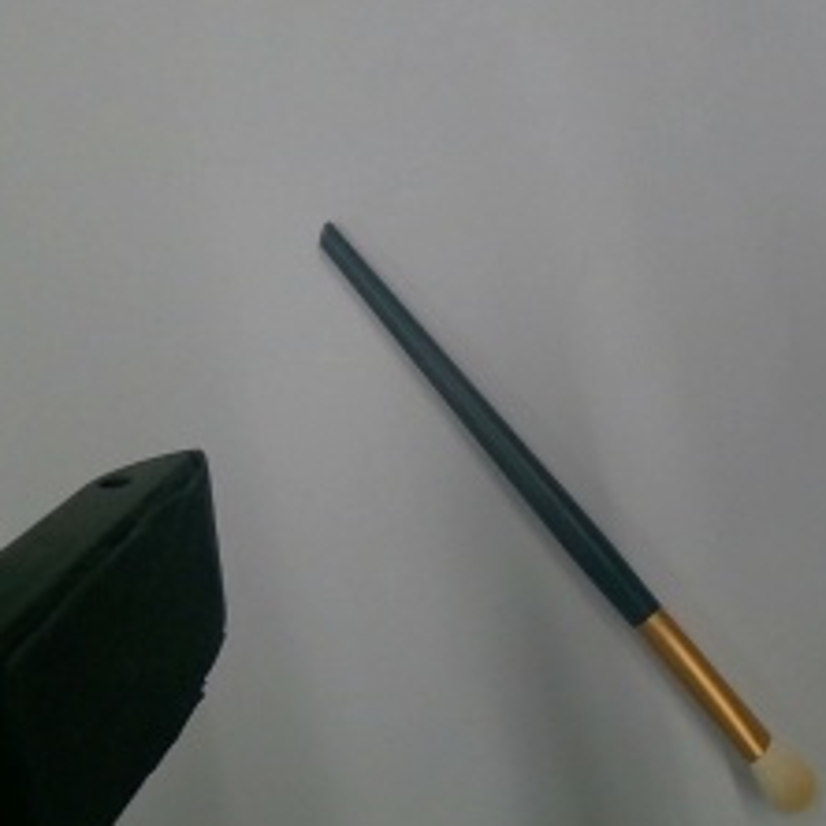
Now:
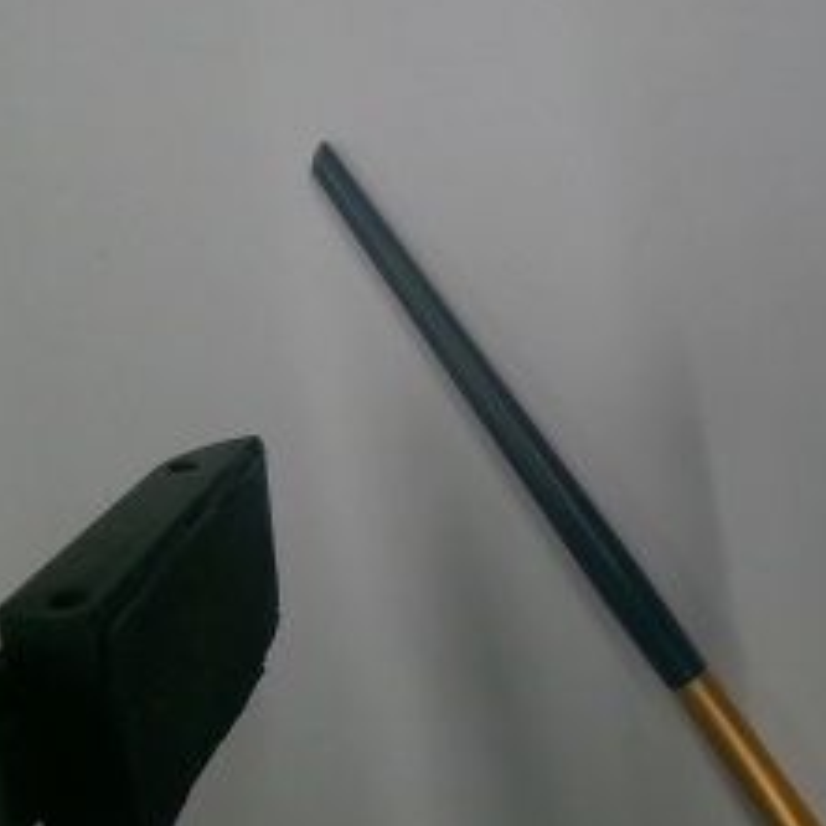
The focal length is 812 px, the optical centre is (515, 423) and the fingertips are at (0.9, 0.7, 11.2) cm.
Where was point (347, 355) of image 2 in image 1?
[355, 385]
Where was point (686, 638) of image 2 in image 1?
[644, 586]
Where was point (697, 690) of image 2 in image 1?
[655, 625]
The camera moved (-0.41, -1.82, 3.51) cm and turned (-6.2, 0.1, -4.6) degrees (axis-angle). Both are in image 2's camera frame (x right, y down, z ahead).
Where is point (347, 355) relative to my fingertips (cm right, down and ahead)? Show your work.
In image 1: (355, 385)
Lens distortion: small
Corrected for the turn = (355, 385) rotated by (6.2, -0.1, 4.6) degrees = (359, 283)
Shift in y = 283 - 355 = -72 px
Pixels from centre = 283 - 423 = -140 px
Depth = (focal length · move down - pixels from centre · move ahead) / shift = (812 · (-1.82) - (-140) · 3.51) / (-72) = (-1477.84 - (-491.4)) / (-72) = -986.44 / (-72) = 13.7 cm
Right of the camera = (x - centre x) · depth / focal length = (347 - 515) · 13.7 / 812 = -2.8 cm
Down from the camera = (y - centre y) · depth / focal length = (355 - 423) · 13.7 / 812 = -1.1 cm
Offset = (right, down, depth) - fingertips = (-2.8, -1.1, 13.7) - (0.9, 0.7, 11.2) = (-3.7, -1.8, 2.5) cm
Between the fingers? no
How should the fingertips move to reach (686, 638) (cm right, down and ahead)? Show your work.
In image 1: (644, 586)
Lens distortion: small
Corrected for the turn = (644, 586) rotated by (6.2, -0.1, 4.6) degrees = (631, 506)
Shift in y = 506 - 638 = -132 px
Pixels from centre = 506 - 423 = 83 px
Depth = (focal length · move down - pixels from centre · move ahead) / shift = (812 · (-1.82) - 83 · 3.51) / (-132) = (-1477.84 - 291.33) / (-132) = -1769.17 / (-132) = 13.4 cm
Right of the camera = (x - centre x) · depth / focal length = (686 - 515) · 13.4 / 812 = 2.8 cm
Down from the camera = (y - centre y) · depth / focal length = (638 - 423) · 13.4 / 812 = 3.5 cm
Offset = (right, down, depth) - fingertips = (2.8, 3.5, 13.4) - (0.9, 0.7, 11.2) = (1.9, 2.8, 2.2) cm
Between the fingers? no
